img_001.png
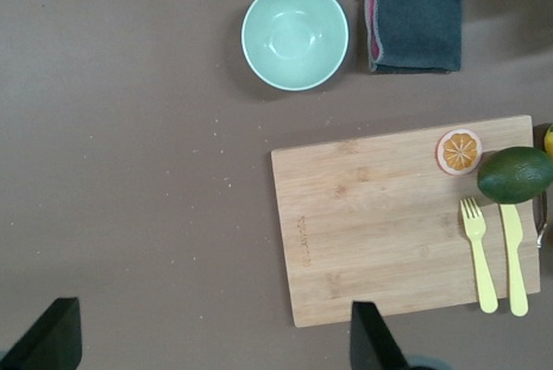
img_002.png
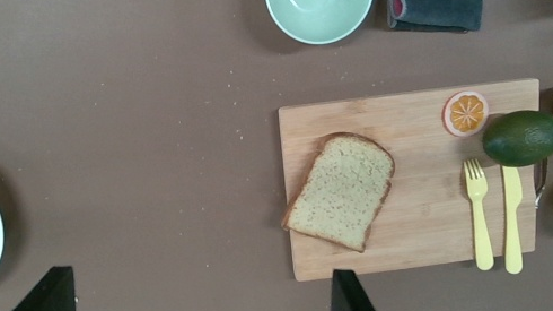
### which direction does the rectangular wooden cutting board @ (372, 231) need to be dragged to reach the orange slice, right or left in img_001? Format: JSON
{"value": "right"}

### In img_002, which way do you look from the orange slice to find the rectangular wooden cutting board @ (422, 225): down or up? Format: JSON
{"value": "down"}

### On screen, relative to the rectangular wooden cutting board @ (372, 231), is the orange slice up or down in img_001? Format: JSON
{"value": "up"}

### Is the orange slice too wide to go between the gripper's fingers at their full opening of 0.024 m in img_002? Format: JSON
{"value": true}

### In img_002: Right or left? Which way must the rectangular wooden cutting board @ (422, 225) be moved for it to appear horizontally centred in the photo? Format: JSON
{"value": "left"}

